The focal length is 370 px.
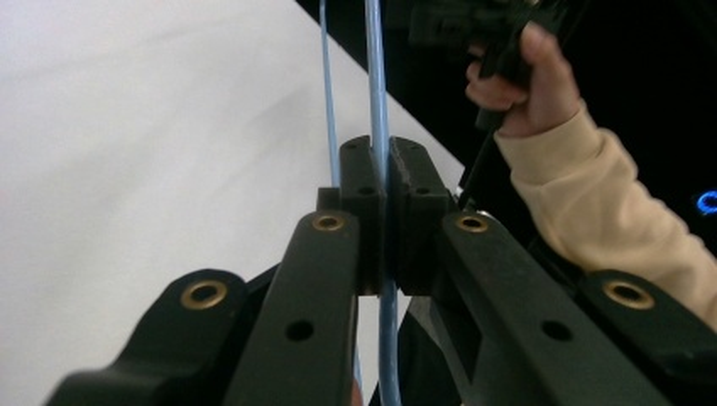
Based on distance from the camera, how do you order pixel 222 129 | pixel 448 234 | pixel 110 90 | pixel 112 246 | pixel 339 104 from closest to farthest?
pixel 448 234 < pixel 112 246 < pixel 110 90 < pixel 222 129 < pixel 339 104

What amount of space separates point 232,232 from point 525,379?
0.254 metres

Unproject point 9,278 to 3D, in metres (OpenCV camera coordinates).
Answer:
(-0.180, 0.039, 0.188)

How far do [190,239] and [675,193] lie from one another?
4.548 ft

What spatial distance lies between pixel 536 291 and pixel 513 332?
0.42 inches

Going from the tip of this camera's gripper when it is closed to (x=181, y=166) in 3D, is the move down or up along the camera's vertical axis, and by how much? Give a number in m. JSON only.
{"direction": "up", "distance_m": 0.023}

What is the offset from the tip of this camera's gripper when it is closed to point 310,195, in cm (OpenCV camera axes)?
(-4.9, -0.3, 23.2)

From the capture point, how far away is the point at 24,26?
260mm

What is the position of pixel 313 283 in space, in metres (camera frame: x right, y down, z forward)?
(-0.007, 0.013, 0.061)

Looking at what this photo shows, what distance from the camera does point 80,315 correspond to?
19.7 centimetres

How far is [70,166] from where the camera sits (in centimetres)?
23.1

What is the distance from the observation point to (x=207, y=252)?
0.839 feet

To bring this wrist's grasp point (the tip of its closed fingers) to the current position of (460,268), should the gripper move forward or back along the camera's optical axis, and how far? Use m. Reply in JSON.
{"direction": "back", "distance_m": 0.039}

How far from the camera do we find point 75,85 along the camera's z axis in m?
0.260

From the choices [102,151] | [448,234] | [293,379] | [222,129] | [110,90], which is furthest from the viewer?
[222,129]

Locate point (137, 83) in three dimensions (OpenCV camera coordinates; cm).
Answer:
(-17.6, -9.5, 29.1)

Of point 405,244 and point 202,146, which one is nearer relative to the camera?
point 405,244

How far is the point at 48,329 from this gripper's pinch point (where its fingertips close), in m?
0.195

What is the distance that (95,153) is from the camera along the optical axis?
9.64 inches

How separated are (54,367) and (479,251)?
22.0 cm

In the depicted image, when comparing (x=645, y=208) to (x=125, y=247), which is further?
(x=645, y=208)

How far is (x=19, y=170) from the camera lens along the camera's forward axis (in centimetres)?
21.4

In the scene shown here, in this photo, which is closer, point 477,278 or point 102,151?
point 477,278

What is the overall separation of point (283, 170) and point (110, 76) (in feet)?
0.490

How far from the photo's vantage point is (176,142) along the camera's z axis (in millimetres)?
286

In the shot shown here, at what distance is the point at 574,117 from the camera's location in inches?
12.25

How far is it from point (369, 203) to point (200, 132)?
0.260 metres
